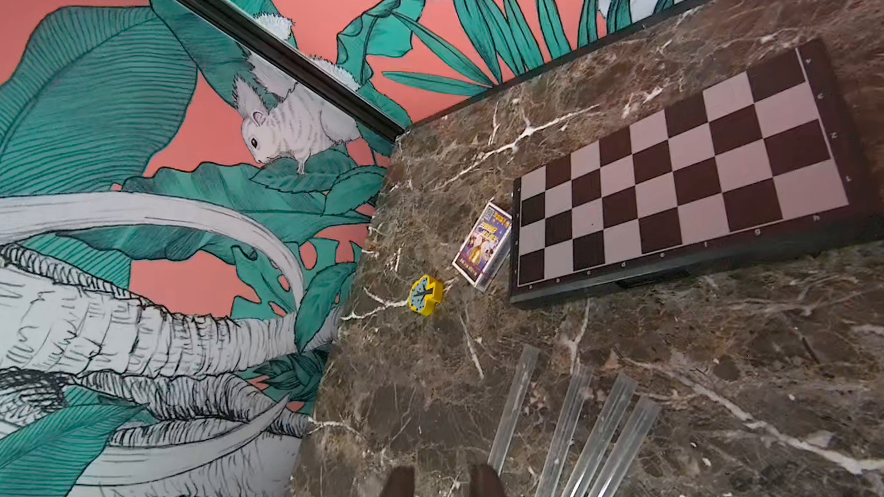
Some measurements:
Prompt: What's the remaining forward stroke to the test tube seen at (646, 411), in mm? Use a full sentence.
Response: The forward distance from the fingertips along the gripper's pointing direction to the test tube seen at (646, 411) is 177 millimeters.

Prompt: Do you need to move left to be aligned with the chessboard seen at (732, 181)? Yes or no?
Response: no

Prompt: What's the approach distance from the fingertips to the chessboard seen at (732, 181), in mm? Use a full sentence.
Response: Looking down the gripper's axis, the fingertips are behind the chessboard seen at (732, 181) by 244 millimeters.

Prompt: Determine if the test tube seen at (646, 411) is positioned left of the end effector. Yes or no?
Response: no

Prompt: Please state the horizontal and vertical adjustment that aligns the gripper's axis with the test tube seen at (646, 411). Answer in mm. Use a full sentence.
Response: Aligning the claw with the test tube seen at (646, 411) in the gripper's frame takes 158 millimeters right and 172 millimeters down.

